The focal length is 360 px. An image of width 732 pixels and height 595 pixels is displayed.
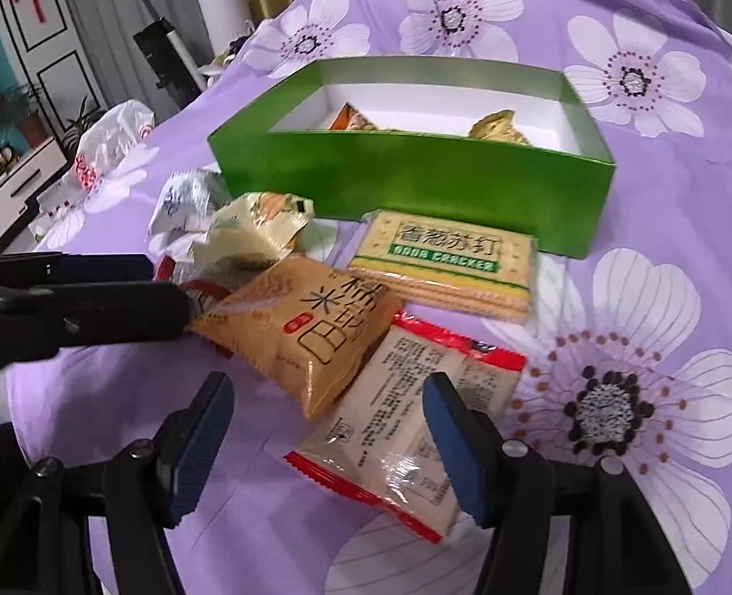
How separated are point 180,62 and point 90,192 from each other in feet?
3.505

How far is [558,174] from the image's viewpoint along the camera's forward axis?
16.2 centimetres

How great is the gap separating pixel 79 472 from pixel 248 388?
0.358ft

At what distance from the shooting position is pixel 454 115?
1.099ft

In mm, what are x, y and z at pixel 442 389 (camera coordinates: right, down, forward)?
(23, 28, 104)

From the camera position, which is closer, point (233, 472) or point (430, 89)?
point (233, 472)

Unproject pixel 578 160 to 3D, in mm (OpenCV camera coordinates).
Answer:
(113, -69, 151)

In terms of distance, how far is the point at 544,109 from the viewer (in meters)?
0.292

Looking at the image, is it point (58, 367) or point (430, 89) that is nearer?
point (58, 367)

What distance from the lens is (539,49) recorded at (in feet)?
1.259

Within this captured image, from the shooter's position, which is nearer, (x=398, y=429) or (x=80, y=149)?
(x=398, y=429)

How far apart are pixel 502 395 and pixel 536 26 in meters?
0.531

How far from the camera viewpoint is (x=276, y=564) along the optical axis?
4.32 inches

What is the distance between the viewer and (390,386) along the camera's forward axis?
0.490ft

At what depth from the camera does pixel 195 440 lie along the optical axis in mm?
76

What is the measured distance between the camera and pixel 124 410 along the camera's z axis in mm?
159

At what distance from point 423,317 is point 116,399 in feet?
0.601
